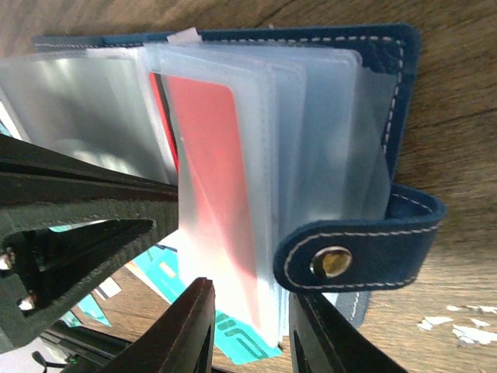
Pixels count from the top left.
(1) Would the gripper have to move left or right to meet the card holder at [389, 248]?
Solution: right
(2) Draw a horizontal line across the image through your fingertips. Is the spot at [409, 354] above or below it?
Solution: below
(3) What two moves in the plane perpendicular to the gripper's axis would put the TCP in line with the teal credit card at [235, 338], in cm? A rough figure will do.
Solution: 1 to the left, then 9 down
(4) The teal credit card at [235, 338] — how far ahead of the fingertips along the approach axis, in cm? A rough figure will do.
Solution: 5
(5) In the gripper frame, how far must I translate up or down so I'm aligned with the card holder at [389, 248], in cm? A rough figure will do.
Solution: 3 up
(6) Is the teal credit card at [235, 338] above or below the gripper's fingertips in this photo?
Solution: below
